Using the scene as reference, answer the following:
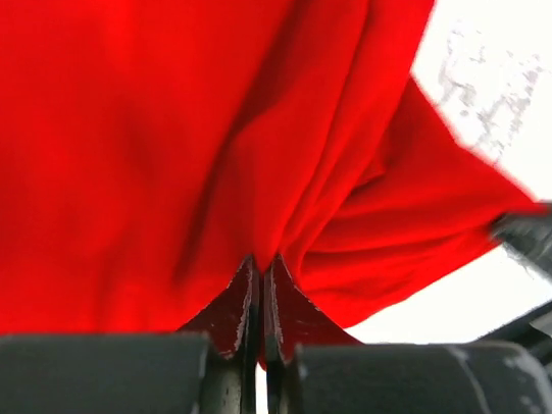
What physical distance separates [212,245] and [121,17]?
0.098 m

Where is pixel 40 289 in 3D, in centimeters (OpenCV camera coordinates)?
(-10.4, 3.6, 17.1)

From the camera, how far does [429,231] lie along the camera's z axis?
0.514 feet

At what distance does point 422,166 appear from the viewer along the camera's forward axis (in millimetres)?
158

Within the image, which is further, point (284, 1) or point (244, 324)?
point (284, 1)

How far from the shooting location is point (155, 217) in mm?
177

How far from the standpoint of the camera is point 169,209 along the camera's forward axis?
17.8 cm

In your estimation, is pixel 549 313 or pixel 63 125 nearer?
pixel 63 125

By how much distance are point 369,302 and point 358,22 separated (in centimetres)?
11.8

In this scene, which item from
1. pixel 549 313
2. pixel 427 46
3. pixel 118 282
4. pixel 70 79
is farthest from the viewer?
pixel 549 313

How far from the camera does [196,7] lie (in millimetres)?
162

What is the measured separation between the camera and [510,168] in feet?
0.829

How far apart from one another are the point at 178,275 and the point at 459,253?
0.400 feet

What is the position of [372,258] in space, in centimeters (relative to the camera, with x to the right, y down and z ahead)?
(4.0, 2.2, 16.7)

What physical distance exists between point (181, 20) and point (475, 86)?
0.537 feet

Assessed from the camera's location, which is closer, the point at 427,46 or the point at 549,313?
the point at 427,46

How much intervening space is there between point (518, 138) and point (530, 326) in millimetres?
158

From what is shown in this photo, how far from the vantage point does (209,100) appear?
0.173 metres

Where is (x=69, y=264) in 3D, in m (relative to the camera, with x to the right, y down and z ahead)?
(-0.090, 0.025, 0.172)

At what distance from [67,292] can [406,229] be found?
0.487ft

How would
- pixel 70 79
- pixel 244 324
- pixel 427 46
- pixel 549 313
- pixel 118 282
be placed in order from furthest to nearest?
pixel 549 313 > pixel 427 46 > pixel 118 282 > pixel 70 79 > pixel 244 324

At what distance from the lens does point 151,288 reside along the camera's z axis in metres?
0.183

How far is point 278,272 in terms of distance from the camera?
0.121 metres
